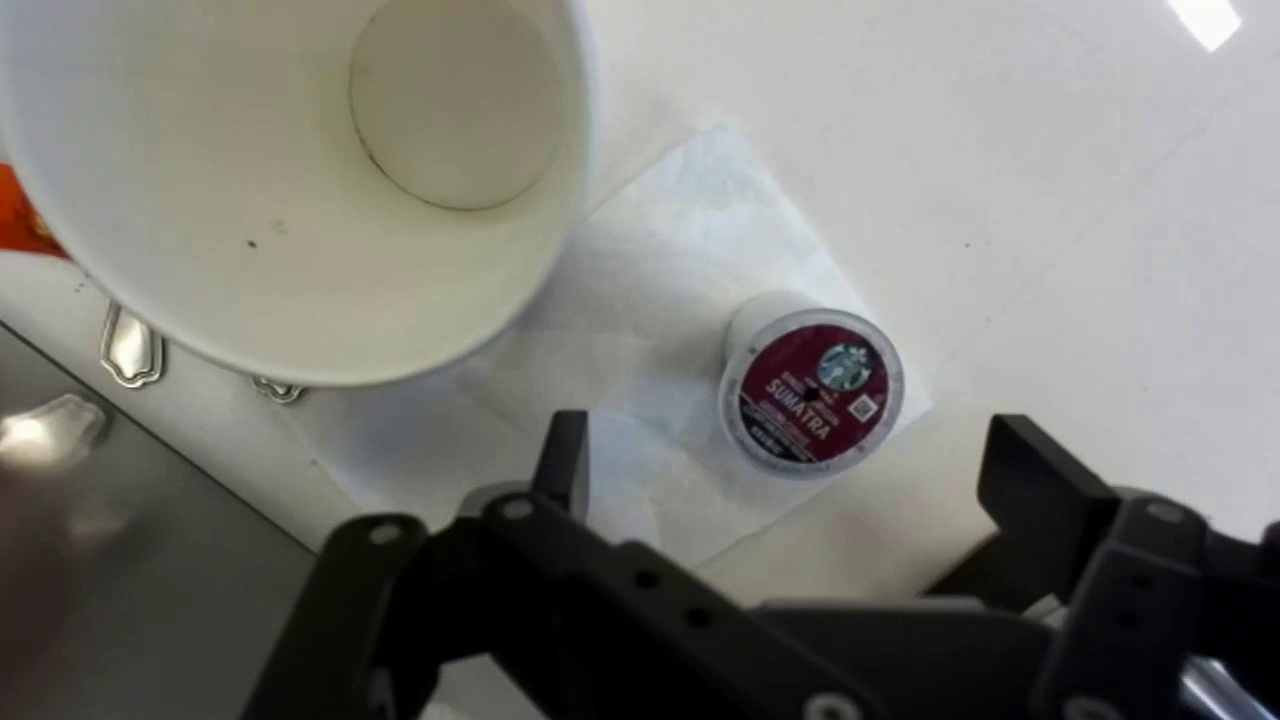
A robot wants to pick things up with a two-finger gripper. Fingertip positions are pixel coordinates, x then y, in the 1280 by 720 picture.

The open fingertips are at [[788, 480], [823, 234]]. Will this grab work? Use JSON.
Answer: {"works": true}

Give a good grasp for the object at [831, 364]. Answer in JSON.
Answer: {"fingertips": [[689, 423], [891, 297]]}

